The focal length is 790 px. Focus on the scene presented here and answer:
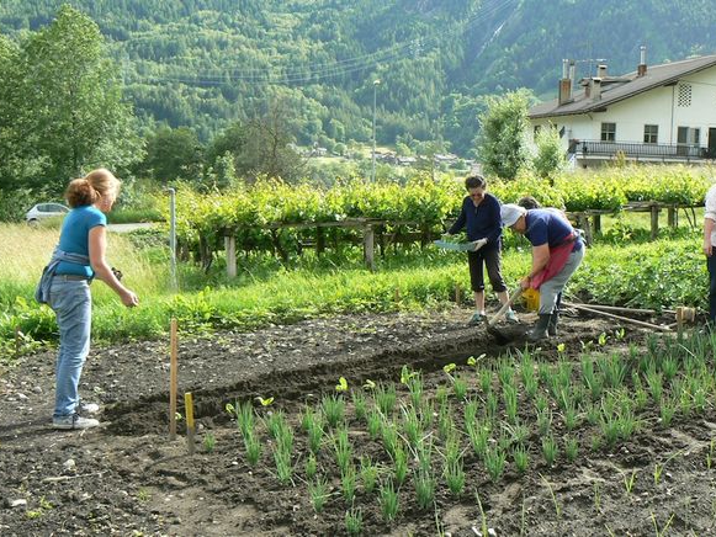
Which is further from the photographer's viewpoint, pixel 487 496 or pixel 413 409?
pixel 413 409

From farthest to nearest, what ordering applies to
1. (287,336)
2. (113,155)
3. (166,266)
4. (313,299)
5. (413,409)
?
(113,155) → (166,266) → (313,299) → (287,336) → (413,409)

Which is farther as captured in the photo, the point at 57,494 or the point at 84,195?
the point at 84,195

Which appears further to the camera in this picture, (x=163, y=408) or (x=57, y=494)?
(x=163, y=408)

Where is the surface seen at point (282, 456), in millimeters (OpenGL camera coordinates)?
(-414, -1037, -4346)

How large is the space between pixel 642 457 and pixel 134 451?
2.94 meters

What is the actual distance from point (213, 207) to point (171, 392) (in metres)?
7.74

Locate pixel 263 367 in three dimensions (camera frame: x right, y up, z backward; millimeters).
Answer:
(-803, -840, -6675)

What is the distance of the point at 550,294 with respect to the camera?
7.16 meters

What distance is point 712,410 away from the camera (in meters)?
5.02

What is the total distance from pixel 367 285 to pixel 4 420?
5176 mm

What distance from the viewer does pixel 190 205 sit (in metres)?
13.3

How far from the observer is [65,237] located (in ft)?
17.1

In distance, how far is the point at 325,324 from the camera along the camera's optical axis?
331 inches

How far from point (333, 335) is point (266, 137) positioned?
3813 cm

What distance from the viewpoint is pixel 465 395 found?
5481 mm

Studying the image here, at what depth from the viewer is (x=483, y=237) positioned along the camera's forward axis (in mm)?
8068

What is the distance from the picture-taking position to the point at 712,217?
700cm

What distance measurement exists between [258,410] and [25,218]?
116 feet

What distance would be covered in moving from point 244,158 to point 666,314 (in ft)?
131

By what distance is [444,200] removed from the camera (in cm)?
1340

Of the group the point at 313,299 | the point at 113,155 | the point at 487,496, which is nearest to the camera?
the point at 487,496

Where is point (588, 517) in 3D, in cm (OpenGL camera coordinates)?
(107, -116, -364)
